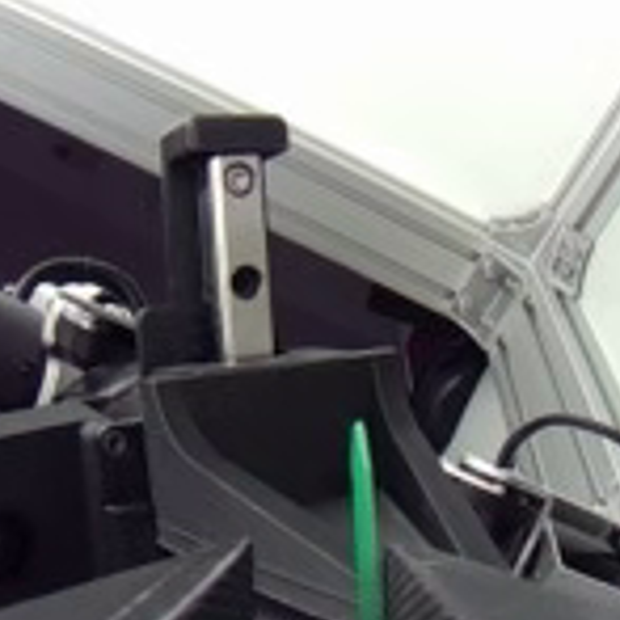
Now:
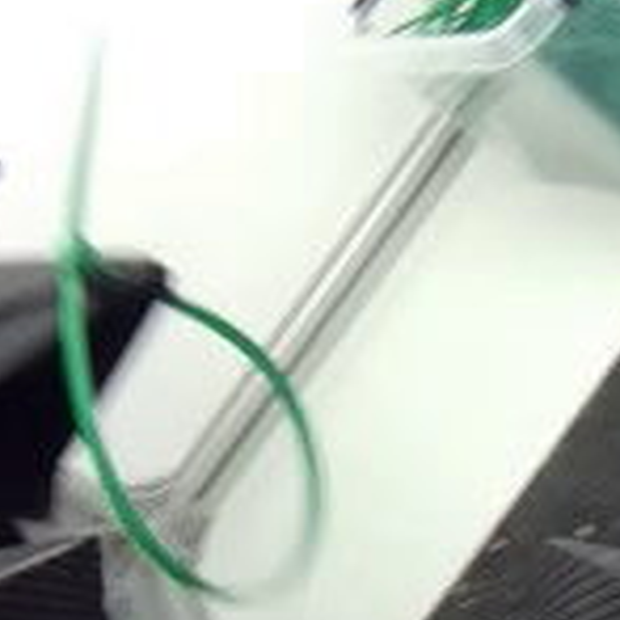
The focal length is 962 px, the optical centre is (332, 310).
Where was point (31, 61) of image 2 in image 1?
out of view
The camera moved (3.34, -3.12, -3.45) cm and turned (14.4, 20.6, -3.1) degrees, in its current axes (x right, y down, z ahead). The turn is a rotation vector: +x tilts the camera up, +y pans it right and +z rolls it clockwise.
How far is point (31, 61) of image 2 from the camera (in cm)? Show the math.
In image 1: out of view, so can't triangulate
Depth ≈ 74.5 cm
